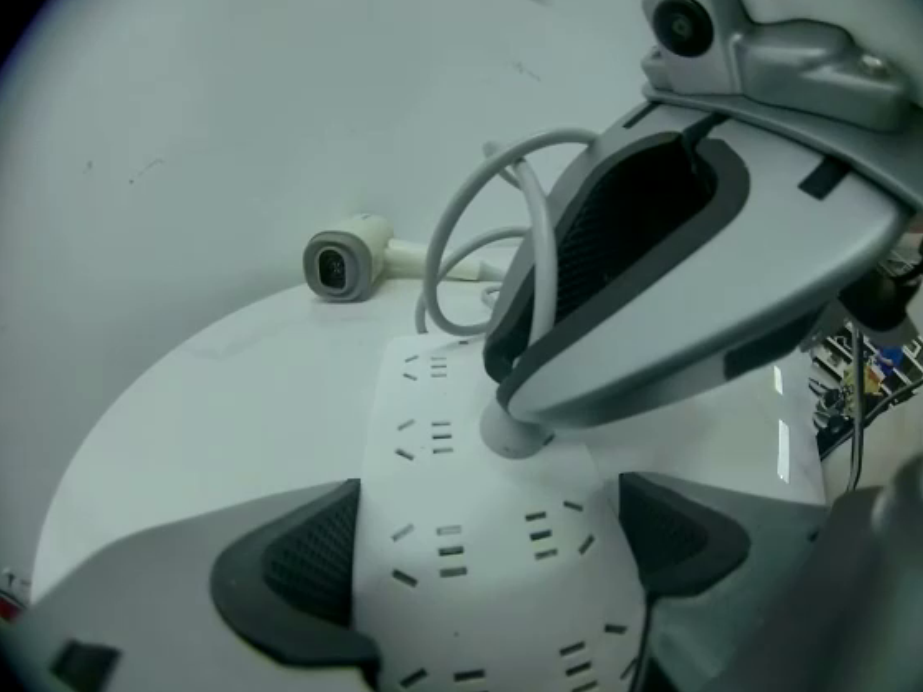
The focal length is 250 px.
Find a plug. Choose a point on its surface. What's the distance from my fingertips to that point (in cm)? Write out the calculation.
Where the fingertips would meet: at (515, 479), depth ≈ 11.0 cm
Plug: at (508, 434), depth ≈ 9.0 cm
Ahead = object depth - fingertip depth = 9.0 - 11.0 = -2.0 cm
Right of the fingertips ≈ -0.4 cm
Down from the fingertips ≈ -2.7 cm
Distance = √(ahead² + right² + down²) = √((-2.0)² + (-0.4)² + (-2.7)²) = 3.4 cm
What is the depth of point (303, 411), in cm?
12.6
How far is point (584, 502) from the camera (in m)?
0.08
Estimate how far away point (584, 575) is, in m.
0.06
